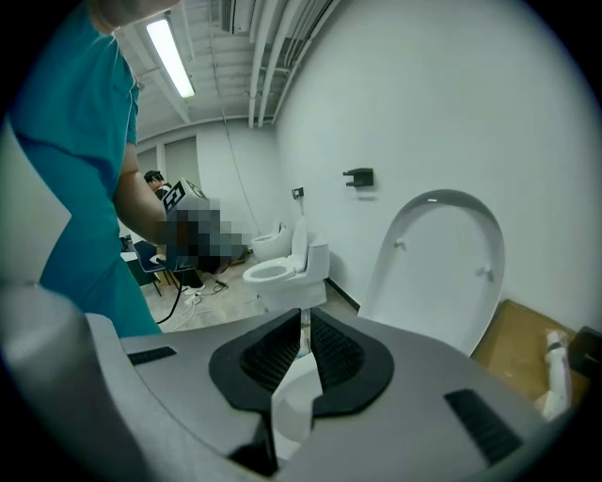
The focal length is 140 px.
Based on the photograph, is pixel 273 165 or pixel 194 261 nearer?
pixel 194 261

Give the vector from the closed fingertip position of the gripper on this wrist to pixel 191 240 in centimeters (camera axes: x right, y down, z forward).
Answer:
(-17.6, -5.2, 9.1)

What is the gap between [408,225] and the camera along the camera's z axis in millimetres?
377

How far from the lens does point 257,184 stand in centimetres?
253.9

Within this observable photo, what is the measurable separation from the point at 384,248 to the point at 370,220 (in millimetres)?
448

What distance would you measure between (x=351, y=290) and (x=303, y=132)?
1717 mm

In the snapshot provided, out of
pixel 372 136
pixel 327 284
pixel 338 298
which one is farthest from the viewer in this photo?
pixel 327 284

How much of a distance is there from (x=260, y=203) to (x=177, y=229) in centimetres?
262.5

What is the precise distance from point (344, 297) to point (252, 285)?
2.849ft

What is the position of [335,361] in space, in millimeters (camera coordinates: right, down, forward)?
(20, 77, 73)

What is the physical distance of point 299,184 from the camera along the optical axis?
1.829 m

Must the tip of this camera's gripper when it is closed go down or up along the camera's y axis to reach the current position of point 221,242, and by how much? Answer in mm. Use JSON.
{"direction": "up", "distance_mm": 49}

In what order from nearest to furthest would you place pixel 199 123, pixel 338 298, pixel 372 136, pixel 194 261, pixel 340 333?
pixel 340 333
pixel 194 261
pixel 372 136
pixel 338 298
pixel 199 123

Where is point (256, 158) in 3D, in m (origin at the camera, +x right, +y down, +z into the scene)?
(-0.891, -1.540, 2.413)

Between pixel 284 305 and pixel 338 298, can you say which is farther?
pixel 338 298

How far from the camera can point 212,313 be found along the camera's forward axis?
4.085 feet

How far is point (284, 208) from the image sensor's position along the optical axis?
2.769 metres

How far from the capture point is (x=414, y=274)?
36.5 centimetres

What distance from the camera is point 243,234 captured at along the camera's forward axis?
106.31 inches

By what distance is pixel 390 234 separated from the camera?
41.7 cm

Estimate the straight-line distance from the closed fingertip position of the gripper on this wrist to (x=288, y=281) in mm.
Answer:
1028

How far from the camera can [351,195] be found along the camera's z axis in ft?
3.114

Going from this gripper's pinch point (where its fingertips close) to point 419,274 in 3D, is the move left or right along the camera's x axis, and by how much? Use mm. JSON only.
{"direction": "right", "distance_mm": 355}

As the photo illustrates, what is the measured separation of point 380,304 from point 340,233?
777mm

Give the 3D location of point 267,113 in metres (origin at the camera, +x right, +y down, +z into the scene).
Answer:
(-0.666, -2.358, 2.094)

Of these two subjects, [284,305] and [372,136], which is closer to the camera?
[372,136]

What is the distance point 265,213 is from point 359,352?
282.3cm
